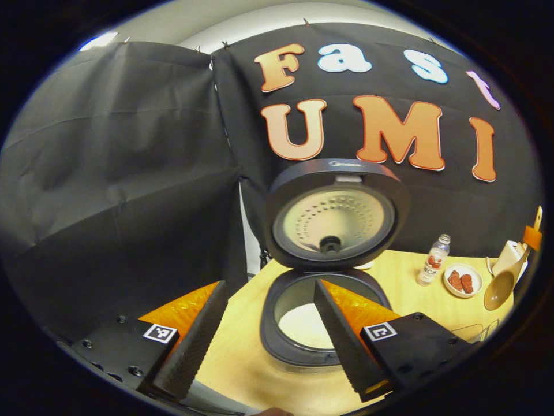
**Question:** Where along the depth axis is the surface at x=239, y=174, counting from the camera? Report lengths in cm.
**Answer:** ~108.4 centimetres

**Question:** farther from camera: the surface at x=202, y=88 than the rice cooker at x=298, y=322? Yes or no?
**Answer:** yes

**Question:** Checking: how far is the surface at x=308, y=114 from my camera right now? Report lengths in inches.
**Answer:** ~28.4 inches

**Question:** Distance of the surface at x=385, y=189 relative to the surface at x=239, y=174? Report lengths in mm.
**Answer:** ~967 millimetres

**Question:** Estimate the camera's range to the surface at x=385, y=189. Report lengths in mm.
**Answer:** ~213 millimetres

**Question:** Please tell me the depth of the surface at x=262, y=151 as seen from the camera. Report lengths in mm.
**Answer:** ~986 millimetres

